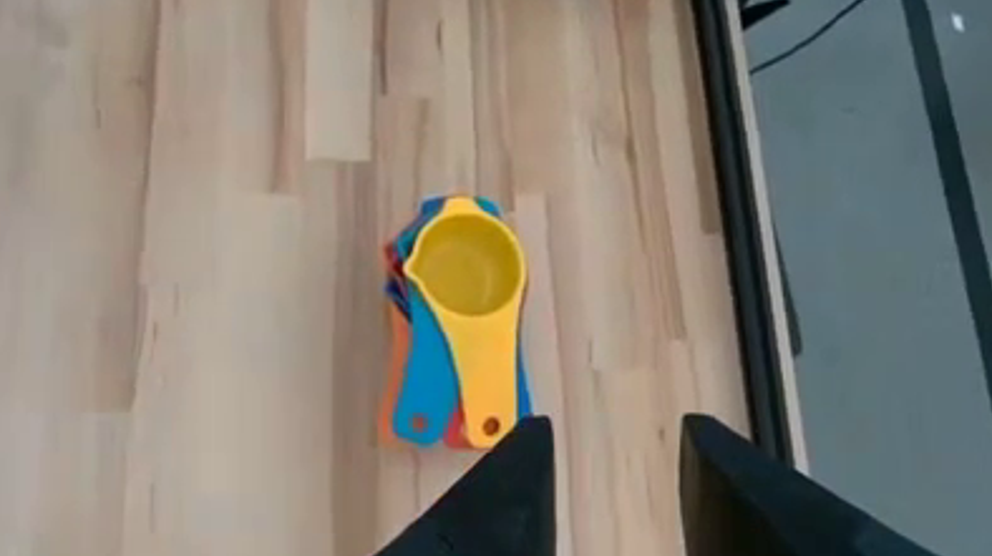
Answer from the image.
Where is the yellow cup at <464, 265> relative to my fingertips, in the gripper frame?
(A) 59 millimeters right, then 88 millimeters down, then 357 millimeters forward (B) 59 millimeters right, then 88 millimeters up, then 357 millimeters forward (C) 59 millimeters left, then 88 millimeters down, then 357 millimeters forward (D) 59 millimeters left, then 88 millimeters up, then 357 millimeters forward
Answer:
C
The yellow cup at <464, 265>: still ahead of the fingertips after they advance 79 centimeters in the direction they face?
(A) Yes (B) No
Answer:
B
